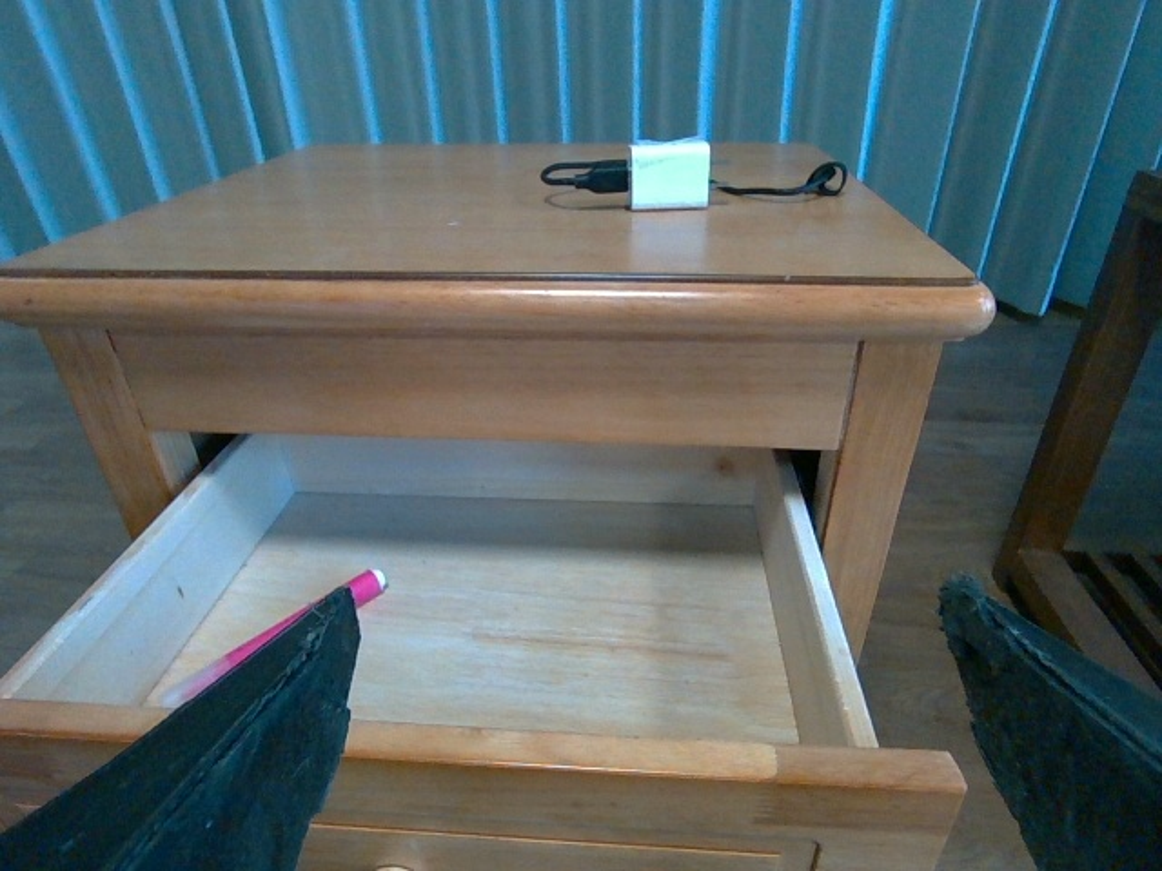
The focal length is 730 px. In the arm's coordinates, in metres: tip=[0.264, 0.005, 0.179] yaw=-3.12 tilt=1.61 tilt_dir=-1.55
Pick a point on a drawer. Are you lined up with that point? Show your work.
Drawer: pixel (808, 608)
Where the gripper would land if lowered straight down: below the picture
Error right in the picture ~ 0.093 m
Error up in the picture ~ 0.186 m
Picture right, in the arm's axes = (cos(yaw), sin(yaw)) = (cos(-3.12), sin(-3.12)) = (-1.000, -0.022)
Picture up, in the arm's axes = (-sin(yaw), cos(yaw)) = (0.022, -1.000)
Move = error right * picture right + error up * picture up = 0.093 * (-1.000, -0.022) + 0.186 * (0.022, -1.000) = (-0.089, -0.188) m
New position = tip + move = (0.264, 0.005) + (-0.089, -0.188) = (0.175, -0.183) m
Length of the move = sqrt((-0.089)**2 + (-0.188)**2) = 0.208 m
Lined up (within 0.02 m)? 0.208 >= 0.02, so no
